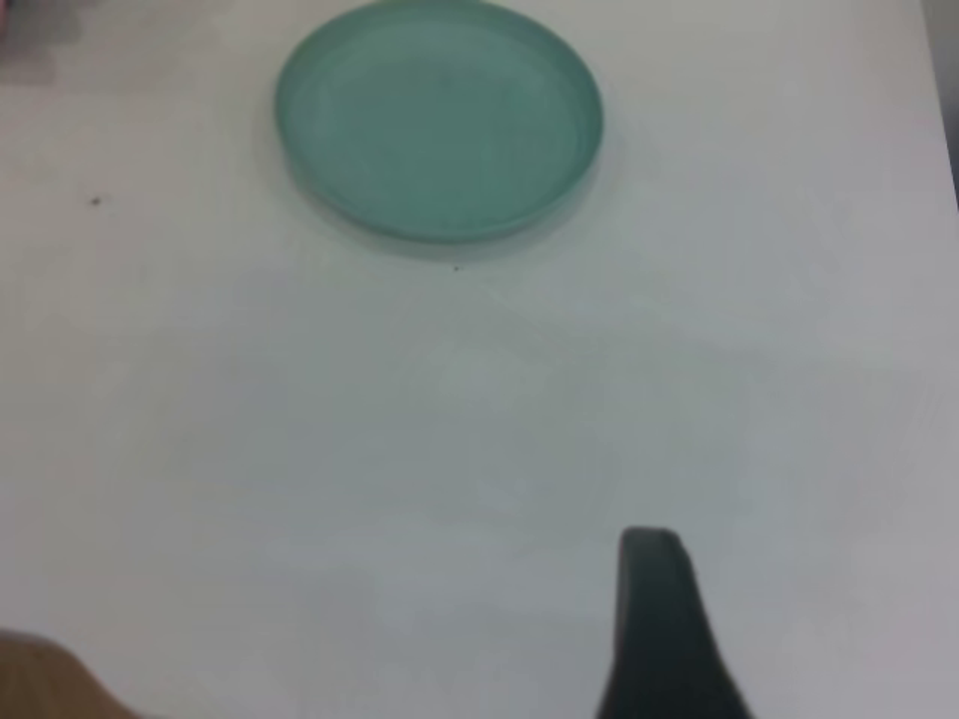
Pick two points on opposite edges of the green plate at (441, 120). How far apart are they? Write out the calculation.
Actual span ≈ 20.4 cm
Opposite edges: (277, 121), (601, 121)
Apparent span = 601 − 277 = 324 px
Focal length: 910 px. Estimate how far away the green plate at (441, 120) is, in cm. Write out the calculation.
Depth = focal length × actual span ÷ apparent span = 910 × 20.4 ÷ 324 = 57.3 cm
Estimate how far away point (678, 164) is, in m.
0.588
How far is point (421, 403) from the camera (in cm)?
48.6
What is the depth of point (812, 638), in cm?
43.3
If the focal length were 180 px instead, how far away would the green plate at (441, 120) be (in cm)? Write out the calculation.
Depth = focal length × actual span ÷ apparent span = 180 × 20.4 ÷ 324 = 11.3 cm
